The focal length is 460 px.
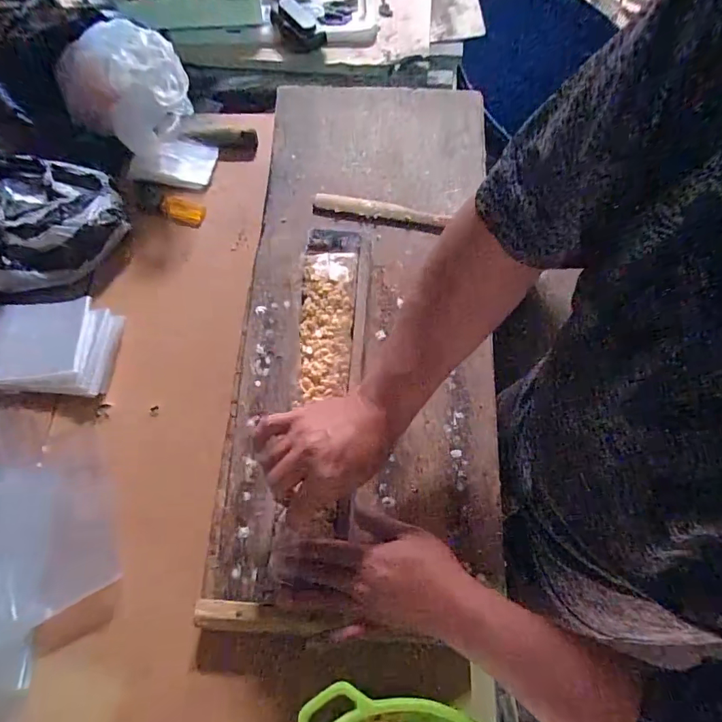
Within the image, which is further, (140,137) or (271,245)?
(140,137)

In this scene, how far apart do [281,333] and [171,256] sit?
22.5cm

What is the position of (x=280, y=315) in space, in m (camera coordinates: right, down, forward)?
(-0.102, -0.055, 0.581)

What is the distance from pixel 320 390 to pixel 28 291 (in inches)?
17.40

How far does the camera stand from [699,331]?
257 mm

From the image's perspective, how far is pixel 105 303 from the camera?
61.1 centimetres

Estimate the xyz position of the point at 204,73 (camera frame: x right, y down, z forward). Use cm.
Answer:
(-26.5, -47.9, 81.2)

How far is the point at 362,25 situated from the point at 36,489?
0.879 m

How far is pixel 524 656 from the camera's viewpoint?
32.6 centimetres

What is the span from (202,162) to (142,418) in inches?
16.40

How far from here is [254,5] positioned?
0.808 meters

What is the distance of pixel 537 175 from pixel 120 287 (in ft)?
1.769

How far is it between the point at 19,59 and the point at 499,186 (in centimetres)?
75.6

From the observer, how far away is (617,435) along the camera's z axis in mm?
306

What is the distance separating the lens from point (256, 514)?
1.601 ft

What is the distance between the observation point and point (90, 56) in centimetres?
70.5

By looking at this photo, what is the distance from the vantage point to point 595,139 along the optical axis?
0.958ft

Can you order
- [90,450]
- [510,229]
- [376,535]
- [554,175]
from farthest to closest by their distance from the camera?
[90,450], [376,535], [510,229], [554,175]

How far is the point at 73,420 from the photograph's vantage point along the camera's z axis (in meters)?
0.561

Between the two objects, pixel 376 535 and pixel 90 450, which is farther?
pixel 90 450

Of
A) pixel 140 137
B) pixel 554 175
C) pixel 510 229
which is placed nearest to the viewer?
pixel 554 175

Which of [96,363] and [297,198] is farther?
[297,198]

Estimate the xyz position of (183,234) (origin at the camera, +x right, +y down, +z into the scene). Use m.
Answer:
(-0.261, -0.182, 0.683)
